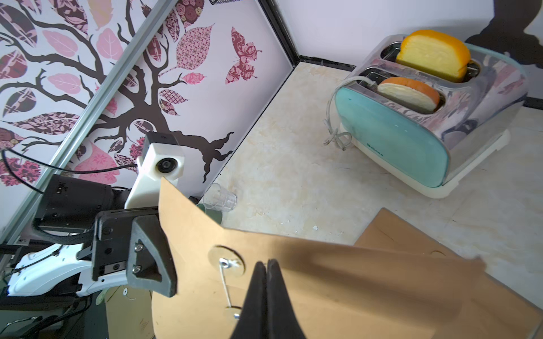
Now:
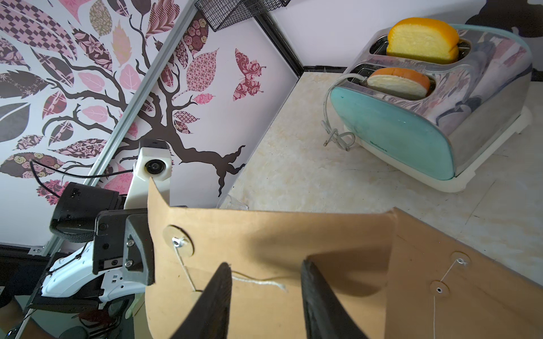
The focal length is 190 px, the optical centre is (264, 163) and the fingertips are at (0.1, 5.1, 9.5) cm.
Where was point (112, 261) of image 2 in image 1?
[114, 265]
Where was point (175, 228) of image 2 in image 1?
[226, 249]
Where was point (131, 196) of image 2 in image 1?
[136, 194]
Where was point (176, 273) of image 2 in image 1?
[212, 289]
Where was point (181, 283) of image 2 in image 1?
[215, 299]
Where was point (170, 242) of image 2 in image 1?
[215, 262]
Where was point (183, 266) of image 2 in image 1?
[225, 285]
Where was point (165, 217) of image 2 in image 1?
[213, 236]
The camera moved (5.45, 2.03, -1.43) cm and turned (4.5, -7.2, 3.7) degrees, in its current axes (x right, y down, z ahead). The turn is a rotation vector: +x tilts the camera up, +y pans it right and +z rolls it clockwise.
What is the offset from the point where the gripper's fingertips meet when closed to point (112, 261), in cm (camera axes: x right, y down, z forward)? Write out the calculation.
In image 1: (114, 265)
Lens distortion: small
With the camera's turn undone = (114, 265) rotated by (-4.5, 7.2, -3.7) degrees = (151, 284)
Shift in x = 151 − 112 = 39 px
Pixels from centre = 151 − 264 = -113 px
Depth = (focal length × move right − pixels from centre × move ahead) / shift = (190 × 5.45 − (-113) × (-1.43)) / 39 = (1035.5 − 161.59) / 39 = 873.91 / 39 = 22.4 cm
Right of the camera ≈ -17.9 cm
Down from the camera ≈ 10.8 cm
From the fingertips = (right, down, depth) − fingertips = (-17.9, 10.8, 22.4) − (0.1, 5.1, 9.5) = (-18.0, 5.7, 12.9) cm
Between the fingers? no
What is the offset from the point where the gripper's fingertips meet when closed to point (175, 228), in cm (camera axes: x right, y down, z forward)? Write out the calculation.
In image 1: (226, 249)
Lens distortion: small
With the camera's turn undone = (226, 249) rotated by (-4.5, 7.2, -3.7) degrees = (256, 268)
Shift in x = 256 − 175 = 81 px
Pixels from centre = 256 − 264 = -8 px
Depth = (focal length × move right − pixels from centre × move ahead) / shift = (190 × 5.45 − (-8) × (-1.43)) / 81 = (1035.5 − 11.44) / 81 = 1024.06 / 81 = 12.6 cm
Right of the camera ≈ -6.0 cm
Down from the camera ≈ 4.1 cm
From the fingertips = (right, down, depth) − fingertips = (-6.0, 4.1, 12.6) − (0.1, 5.1, 9.5) = (-6.1, -1.0, 3.1) cm
Between the fingers? no
